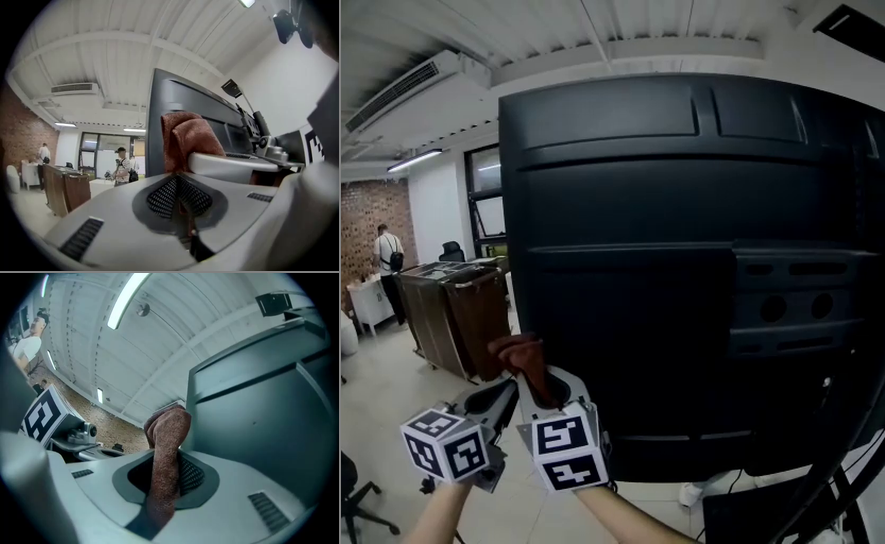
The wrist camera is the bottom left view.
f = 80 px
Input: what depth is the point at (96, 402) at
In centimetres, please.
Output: 295.2 centimetres
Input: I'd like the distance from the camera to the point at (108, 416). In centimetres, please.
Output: 323.2 centimetres
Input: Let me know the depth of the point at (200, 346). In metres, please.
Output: 1.089 metres
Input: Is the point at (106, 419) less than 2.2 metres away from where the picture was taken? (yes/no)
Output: no
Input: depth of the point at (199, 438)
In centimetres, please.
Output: 13.2 centimetres
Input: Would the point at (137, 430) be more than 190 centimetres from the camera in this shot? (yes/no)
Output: yes
